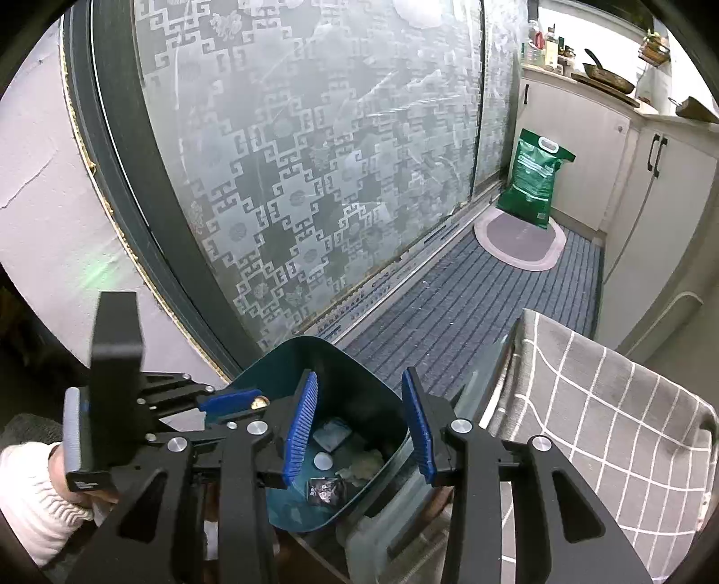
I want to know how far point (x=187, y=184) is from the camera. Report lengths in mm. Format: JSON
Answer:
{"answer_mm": 264}
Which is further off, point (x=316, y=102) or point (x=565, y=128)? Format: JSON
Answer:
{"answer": "point (x=565, y=128)"}
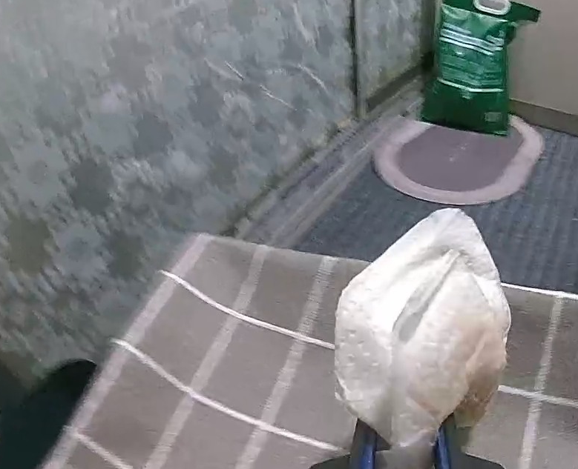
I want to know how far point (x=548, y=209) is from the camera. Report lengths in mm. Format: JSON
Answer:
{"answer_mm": 913}
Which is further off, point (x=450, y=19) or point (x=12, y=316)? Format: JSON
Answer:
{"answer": "point (x=450, y=19)"}
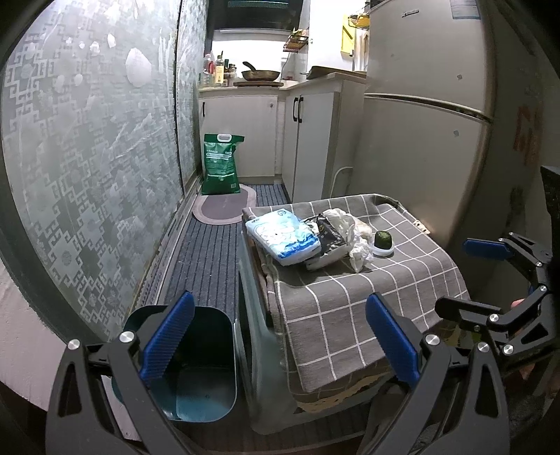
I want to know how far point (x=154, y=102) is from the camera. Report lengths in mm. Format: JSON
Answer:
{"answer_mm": 600}
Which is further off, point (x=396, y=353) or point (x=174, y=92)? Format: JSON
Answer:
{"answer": "point (x=174, y=92)"}
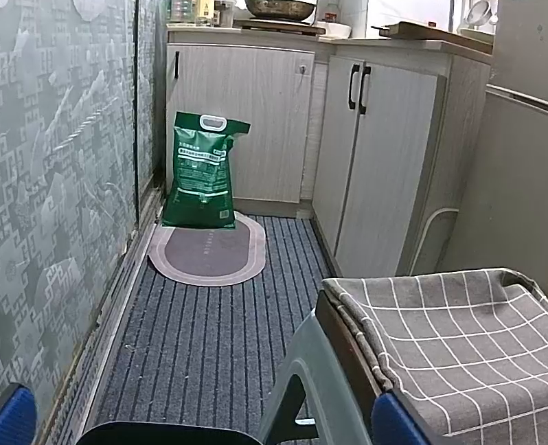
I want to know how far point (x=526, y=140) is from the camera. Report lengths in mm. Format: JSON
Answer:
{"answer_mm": 531}
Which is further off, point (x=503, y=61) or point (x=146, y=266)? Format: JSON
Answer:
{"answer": "point (x=146, y=266)"}
